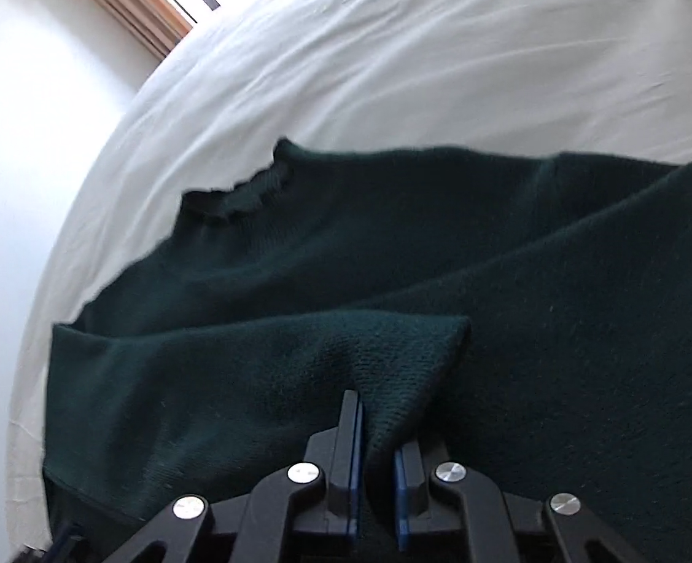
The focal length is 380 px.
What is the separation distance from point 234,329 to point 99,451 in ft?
0.544

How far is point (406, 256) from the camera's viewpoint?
0.180 meters

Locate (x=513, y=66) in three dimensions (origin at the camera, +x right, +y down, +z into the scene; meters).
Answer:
(0.116, -0.156, 0.218)

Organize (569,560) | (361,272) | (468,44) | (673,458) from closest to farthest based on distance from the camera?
(569,560), (673,458), (361,272), (468,44)

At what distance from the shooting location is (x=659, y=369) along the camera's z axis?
106mm

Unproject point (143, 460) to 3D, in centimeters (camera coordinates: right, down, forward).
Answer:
(-13.2, 11.1, 19.6)

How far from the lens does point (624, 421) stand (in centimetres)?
10.6

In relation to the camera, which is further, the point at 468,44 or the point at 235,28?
the point at 235,28

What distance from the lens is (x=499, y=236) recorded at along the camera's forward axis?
16.5cm

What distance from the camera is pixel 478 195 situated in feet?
0.587

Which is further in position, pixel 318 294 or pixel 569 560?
pixel 318 294

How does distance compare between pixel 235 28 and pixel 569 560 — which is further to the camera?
pixel 235 28

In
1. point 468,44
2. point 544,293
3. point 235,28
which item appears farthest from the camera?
point 235,28

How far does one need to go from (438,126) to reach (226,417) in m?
0.210

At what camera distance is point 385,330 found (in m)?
0.142

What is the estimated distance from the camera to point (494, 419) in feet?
0.419

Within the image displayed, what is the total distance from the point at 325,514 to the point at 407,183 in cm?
16.8

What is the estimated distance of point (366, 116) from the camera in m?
0.260

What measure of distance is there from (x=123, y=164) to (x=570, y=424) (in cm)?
68.9

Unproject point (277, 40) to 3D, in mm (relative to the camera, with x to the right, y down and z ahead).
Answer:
(-105, -351, 461)

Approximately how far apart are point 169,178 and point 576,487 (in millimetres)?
458

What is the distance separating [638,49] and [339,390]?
0.305m

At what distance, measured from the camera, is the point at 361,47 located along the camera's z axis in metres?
0.324
